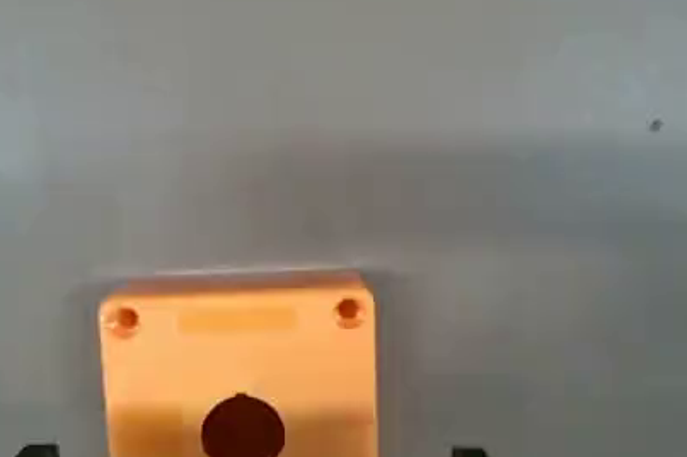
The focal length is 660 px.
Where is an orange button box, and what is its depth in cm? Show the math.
Position in the image: (237, 423)
Edge pixels: (107, 431), (376, 418)
Size in the image = √((376 − 107)² + (431 − 418)²) = 269 px
Physical size ≈ 7.1 cm
Depth = focal length × physical size ÷ size in the image = 660 × 7.1 ÷ 269 = 17.4 cm
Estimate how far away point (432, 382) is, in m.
0.201
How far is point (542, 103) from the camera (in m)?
0.192
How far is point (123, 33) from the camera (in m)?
0.187
